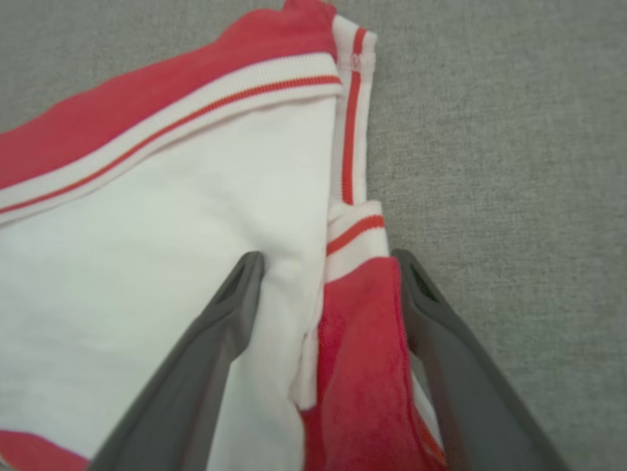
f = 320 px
Camera distance of the white panel near (125,248)?
A) 65 mm
B) 115 mm
C) 37 mm
D) 21 mm
B
Estimate the real-world distance between the spot at (304,100) and the white panel near (125,248).
A) 82 mm
B) 46 mm
A
Quick one: depth of the spot at (393,186)?
A) 108 mm
B) 197 mm
A
